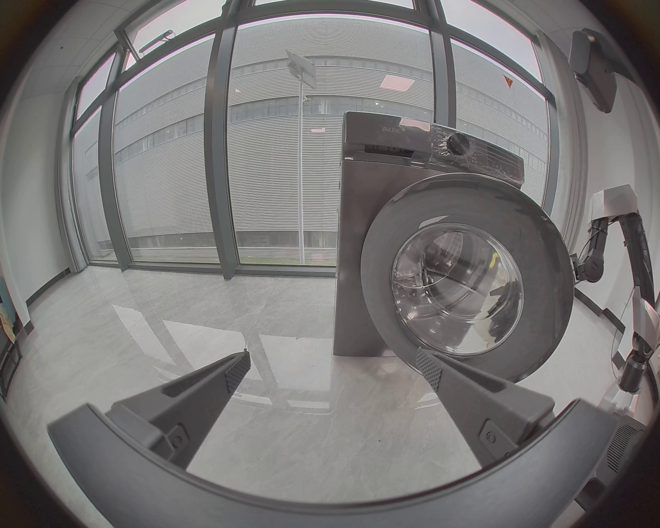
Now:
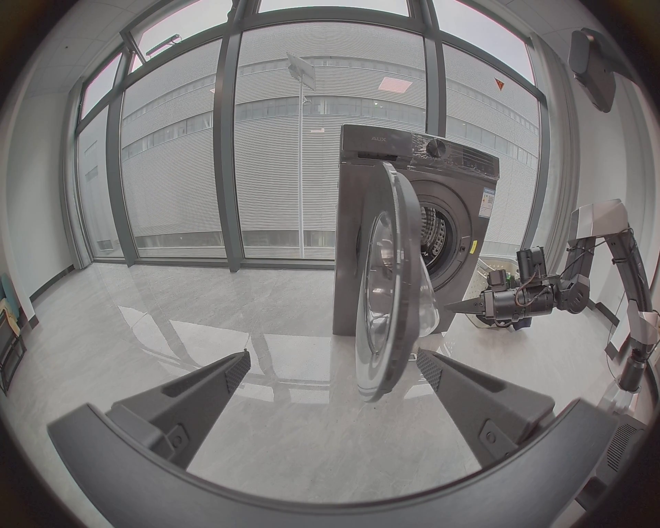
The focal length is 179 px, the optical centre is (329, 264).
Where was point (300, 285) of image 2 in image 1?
[298, 295]
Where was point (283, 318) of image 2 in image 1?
[279, 333]
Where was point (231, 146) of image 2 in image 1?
[225, 145]
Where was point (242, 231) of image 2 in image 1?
[239, 234]
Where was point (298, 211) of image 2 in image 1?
[298, 212]
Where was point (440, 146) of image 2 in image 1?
[463, 142]
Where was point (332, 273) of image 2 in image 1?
[333, 281]
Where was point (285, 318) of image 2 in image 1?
[281, 333]
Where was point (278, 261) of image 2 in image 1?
[276, 268]
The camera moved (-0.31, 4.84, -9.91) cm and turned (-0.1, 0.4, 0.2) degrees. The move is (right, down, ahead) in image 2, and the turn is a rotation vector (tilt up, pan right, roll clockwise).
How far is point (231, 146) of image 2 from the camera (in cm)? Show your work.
Match in image 1: (225, 145)
Lens distortion: too large to triangulate
Depth by eye ≈ 105.6 cm
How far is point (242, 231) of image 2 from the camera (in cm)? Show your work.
Match in image 1: (239, 234)
Lens distortion: small
Corrected for the turn = (239, 234) rotated by (0.1, -0.4, -0.2) degrees = (237, 234)
Parallax in x = 237 − 242 = -5 px, too small to triangulate
Depth by eye ≈ 136.0 cm
